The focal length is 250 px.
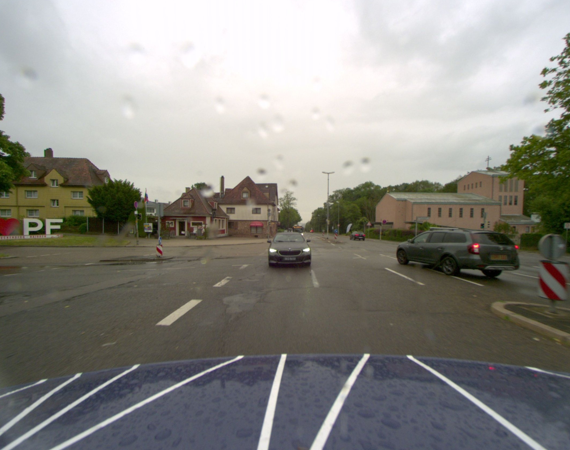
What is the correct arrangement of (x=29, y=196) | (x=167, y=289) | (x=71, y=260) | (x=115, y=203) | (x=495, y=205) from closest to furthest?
(x=167, y=289) < (x=71, y=260) < (x=115, y=203) < (x=29, y=196) < (x=495, y=205)

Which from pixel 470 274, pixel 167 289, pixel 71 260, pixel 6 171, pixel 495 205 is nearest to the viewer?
pixel 167 289

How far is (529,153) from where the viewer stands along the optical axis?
1200 centimetres

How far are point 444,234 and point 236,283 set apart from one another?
7325 mm

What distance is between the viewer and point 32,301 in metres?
5.90

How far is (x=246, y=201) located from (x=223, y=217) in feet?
17.5

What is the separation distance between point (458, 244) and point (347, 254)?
7.60 metres

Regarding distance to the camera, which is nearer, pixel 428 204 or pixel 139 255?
pixel 139 255

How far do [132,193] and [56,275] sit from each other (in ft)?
74.2

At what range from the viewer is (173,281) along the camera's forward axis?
838 cm

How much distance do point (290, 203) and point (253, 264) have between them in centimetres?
5486

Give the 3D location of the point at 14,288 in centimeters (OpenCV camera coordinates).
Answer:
(-772, 183, 694)

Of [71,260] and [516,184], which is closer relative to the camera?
[71,260]

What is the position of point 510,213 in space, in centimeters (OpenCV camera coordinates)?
(5566, -266, 6054)

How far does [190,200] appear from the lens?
35.3 meters

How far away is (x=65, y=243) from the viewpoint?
66.1 feet

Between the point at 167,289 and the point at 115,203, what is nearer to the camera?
the point at 167,289

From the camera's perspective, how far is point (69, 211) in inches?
1362

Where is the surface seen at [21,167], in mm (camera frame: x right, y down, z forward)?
(-26665, -5794, 24971)

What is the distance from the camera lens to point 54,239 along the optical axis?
825 inches

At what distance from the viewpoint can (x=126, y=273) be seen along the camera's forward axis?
970cm

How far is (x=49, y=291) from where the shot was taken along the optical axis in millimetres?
6803

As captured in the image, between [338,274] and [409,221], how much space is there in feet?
178
